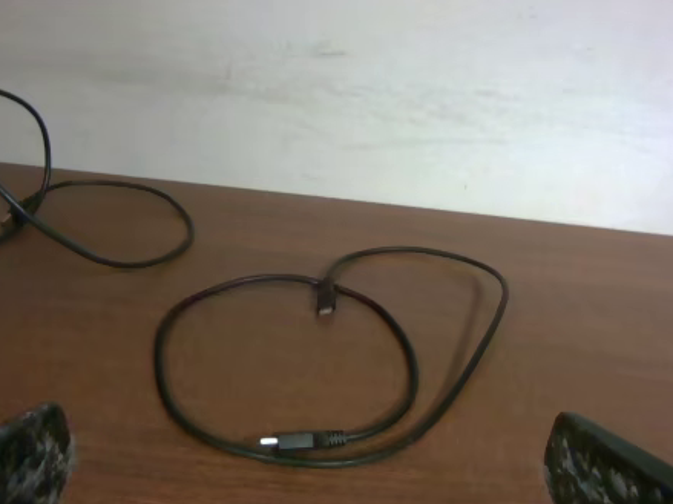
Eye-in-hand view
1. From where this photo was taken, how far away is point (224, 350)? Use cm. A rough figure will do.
37 cm
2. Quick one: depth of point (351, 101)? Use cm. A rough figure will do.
57 cm
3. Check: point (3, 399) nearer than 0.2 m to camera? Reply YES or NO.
NO
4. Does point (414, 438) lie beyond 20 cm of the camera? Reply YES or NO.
YES
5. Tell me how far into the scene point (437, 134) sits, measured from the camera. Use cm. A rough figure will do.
59 cm
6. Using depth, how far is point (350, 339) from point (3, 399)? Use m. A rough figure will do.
0.24 m
